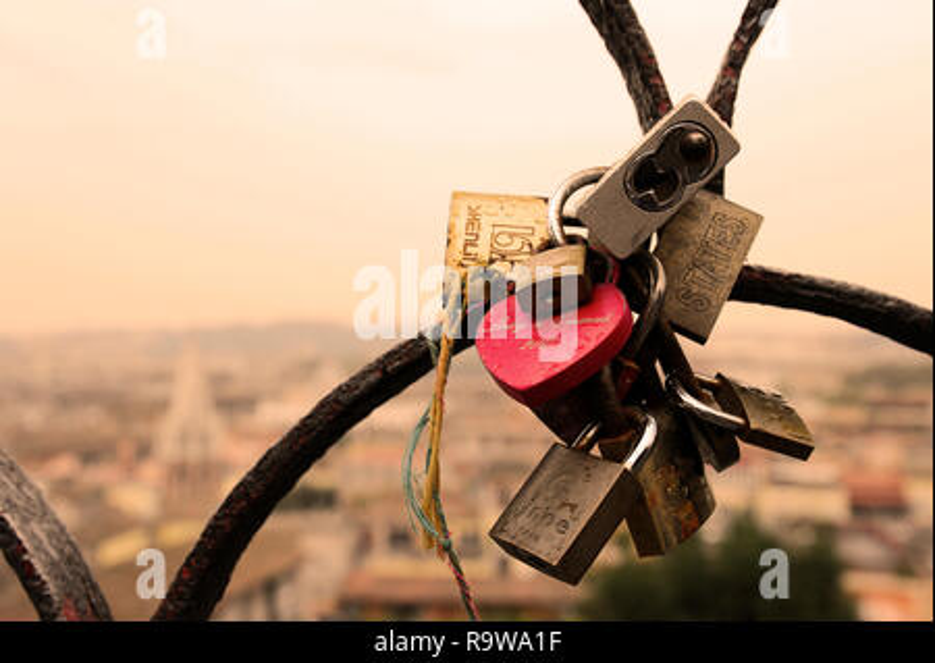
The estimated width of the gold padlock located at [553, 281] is 2 cm.
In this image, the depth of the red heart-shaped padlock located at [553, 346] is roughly 37 cm.
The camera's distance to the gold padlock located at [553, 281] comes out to 37 cm.
